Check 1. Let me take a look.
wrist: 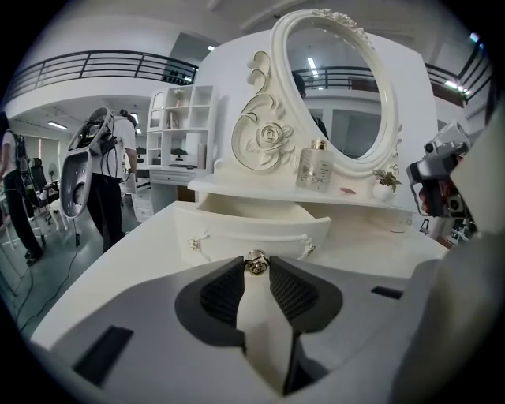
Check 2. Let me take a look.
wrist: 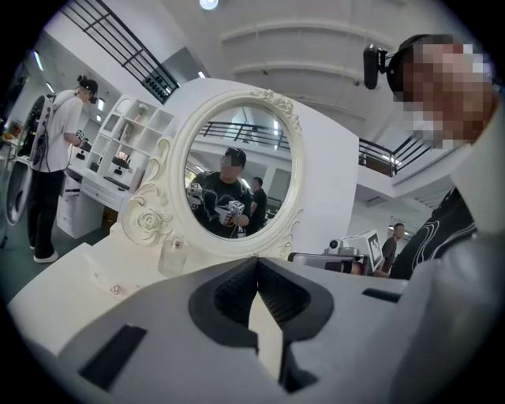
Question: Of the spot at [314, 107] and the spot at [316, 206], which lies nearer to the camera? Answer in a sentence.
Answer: Measured from the camera, the closer of the spot at [314, 107] and the spot at [316, 206] is the spot at [316, 206].

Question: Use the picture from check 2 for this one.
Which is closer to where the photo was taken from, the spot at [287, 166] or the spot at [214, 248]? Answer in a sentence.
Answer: Of the spot at [287, 166] and the spot at [214, 248], the camera is closer to the spot at [214, 248].

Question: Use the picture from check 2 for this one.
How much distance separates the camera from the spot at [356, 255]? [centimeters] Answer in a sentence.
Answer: Measured from the camera, the spot at [356, 255] is 14.8 cm away.

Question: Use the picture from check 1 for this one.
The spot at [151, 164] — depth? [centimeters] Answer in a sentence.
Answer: The spot at [151, 164] appears at a camera distance of 145.2 cm.

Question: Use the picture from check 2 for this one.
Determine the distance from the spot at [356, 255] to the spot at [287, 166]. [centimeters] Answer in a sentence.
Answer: The distance from the spot at [356, 255] to the spot at [287, 166] is 49.3 cm.

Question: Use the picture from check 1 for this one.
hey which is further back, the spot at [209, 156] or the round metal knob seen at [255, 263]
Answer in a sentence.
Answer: Checking the spot at [209, 156] against the round metal knob seen at [255, 263], the farther from the camera turns out to be the spot at [209, 156].

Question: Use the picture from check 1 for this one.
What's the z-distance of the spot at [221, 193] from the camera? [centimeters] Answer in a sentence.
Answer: The distance from the camera to the spot at [221, 193] is 14.9 cm.

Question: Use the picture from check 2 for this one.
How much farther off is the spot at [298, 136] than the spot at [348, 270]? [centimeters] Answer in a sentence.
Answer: Relative to the spot at [348, 270], the spot at [298, 136] is further back by 37.7 cm.

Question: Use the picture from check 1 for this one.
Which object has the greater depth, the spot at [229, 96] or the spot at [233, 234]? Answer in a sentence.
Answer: Comparing the spot at [229, 96] with the spot at [233, 234], the object at greater depth is the spot at [229, 96].

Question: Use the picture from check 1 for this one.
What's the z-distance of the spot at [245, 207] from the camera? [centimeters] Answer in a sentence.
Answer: The depth at the spot at [245, 207] is 17.3 cm.

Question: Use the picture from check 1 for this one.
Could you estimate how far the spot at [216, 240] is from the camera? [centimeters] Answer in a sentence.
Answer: From the lens, the spot at [216, 240] is about 10.6 cm away.

